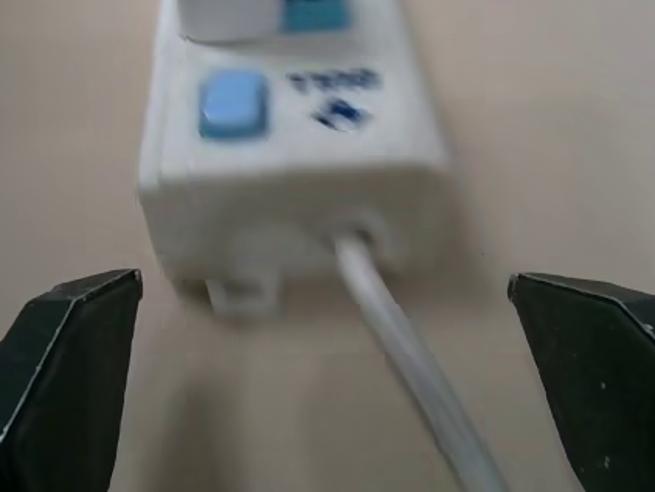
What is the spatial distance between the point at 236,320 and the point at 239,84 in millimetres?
50

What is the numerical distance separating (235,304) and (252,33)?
0.06 metres

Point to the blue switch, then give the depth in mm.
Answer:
[228, 101], 117 mm

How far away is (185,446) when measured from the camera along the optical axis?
116 millimetres

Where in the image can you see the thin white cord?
[419,379]

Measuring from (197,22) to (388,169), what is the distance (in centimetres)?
5.5

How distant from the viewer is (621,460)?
7.8 cm

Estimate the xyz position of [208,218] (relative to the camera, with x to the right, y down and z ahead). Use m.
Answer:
(-0.023, -0.005, 0.115)

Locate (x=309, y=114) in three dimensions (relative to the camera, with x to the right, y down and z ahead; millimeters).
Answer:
(-4, -26, 119)

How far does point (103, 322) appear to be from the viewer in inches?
3.21

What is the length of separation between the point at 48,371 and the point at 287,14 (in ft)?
0.34

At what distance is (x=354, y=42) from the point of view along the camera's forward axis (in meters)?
0.14

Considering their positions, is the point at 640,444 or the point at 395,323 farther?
the point at 395,323

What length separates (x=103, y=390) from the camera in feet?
0.27

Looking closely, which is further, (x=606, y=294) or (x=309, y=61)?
(x=309, y=61)

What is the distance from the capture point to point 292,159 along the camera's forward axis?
11.1cm

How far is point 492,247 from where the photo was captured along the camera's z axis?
14.5cm

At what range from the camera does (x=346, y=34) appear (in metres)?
0.14
